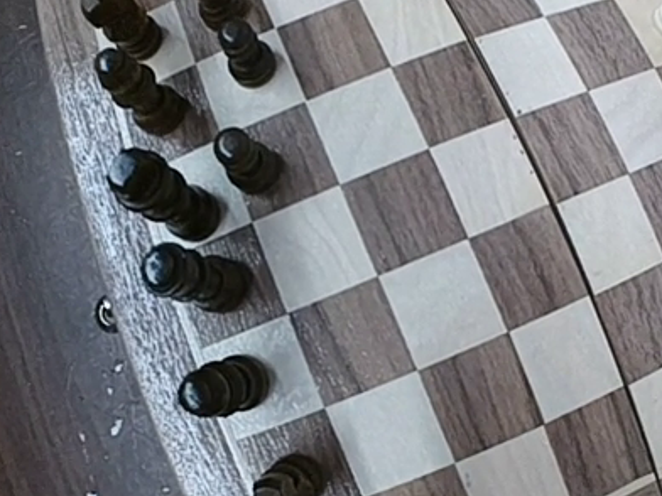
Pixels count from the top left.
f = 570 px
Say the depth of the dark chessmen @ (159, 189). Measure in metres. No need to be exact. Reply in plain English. The z-distance from the camera to the dark chessmen @ (159, 189) is 0.14m.
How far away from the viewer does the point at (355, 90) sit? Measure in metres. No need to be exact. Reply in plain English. Looking through the camera, the point at (355, 90) is about 0.18m away.
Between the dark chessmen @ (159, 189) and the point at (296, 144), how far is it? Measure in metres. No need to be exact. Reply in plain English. The estimated distance from the dark chessmen @ (159, 189) to the point at (296, 144) is 0.06m.
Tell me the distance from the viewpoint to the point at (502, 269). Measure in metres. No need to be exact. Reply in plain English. The point at (502, 269) appears at a camera distance of 0.17m.
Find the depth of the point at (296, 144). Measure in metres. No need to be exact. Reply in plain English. The z-distance from the camera to the point at (296, 144) is 0.18m.
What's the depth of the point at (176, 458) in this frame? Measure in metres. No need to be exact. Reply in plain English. The camera is separated from the point at (176, 458) by 0.17m.
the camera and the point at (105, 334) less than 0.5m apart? Yep.
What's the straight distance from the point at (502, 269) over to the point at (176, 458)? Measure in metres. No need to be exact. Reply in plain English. distance from the point at (502, 269) to the point at (176, 458) is roughly 0.12m
